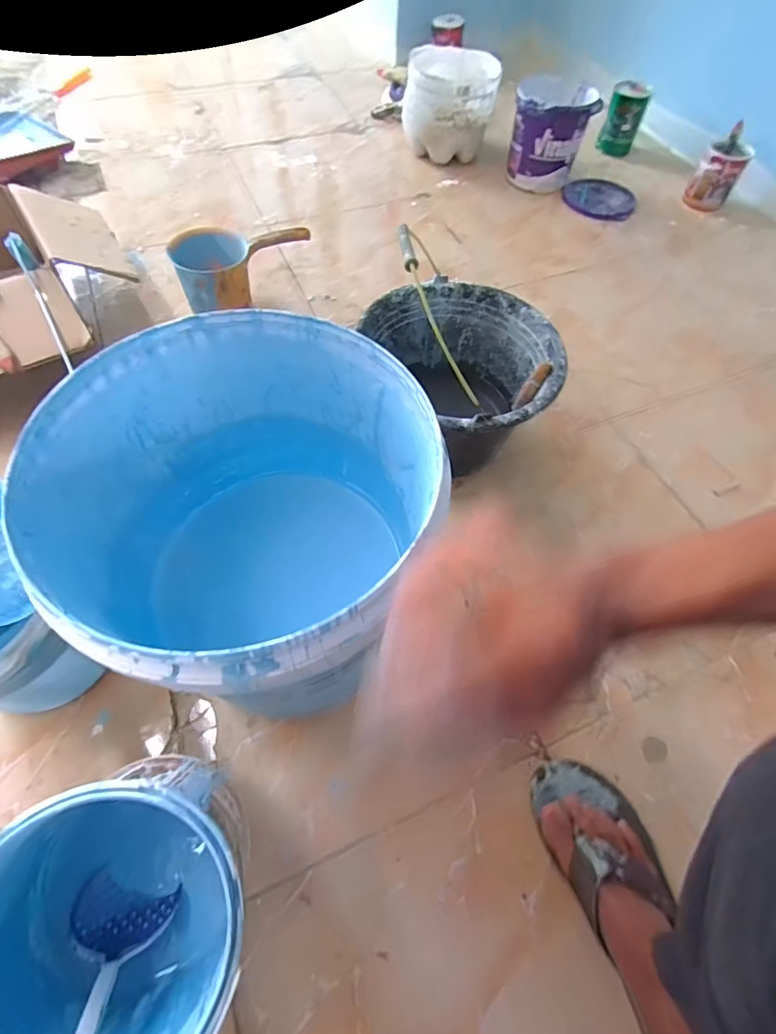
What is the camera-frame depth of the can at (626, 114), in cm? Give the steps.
Edges: (636, 81), (610, 157)
Actual size across the view ≈ 22.0 cm
Size in the image = √((636 - 610)² + (157 - 81)²) = 80 px
Focal length ≈ 480 px
Distance from the camera = focal length × actual size / size in the image = 480 × 22.0 / 80 = 132.0 cm
